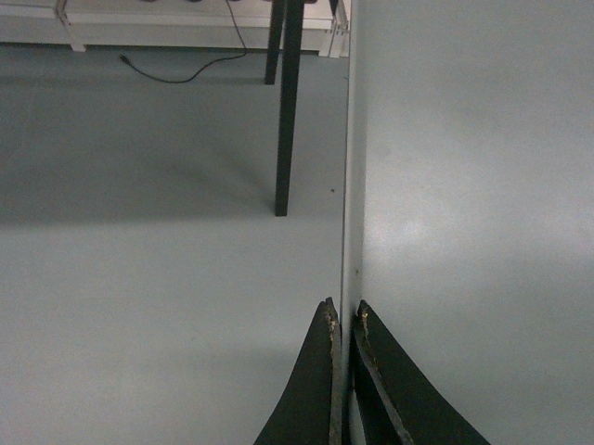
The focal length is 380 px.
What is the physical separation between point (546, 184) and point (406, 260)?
5.5 centimetres

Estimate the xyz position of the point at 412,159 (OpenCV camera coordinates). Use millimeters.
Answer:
(34, -22, 118)

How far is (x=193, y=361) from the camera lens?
0.890m

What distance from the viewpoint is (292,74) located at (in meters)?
0.791

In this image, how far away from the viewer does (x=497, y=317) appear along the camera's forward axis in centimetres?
10.9

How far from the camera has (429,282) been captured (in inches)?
4.28

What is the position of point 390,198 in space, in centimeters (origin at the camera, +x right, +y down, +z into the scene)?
(2.6, -0.9, 11.4)

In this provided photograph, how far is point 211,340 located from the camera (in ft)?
2.994

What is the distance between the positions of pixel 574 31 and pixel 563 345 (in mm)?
121

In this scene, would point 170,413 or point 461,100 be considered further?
point 170,413

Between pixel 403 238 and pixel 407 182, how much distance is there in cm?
1.8

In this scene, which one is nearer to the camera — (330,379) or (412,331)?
(330,379)

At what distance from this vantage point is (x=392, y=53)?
133 mm

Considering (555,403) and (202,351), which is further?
(202,351)

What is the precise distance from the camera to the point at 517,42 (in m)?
0.139

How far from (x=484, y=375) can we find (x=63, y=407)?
0.992 meters

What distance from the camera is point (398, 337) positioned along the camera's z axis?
0.101 metres
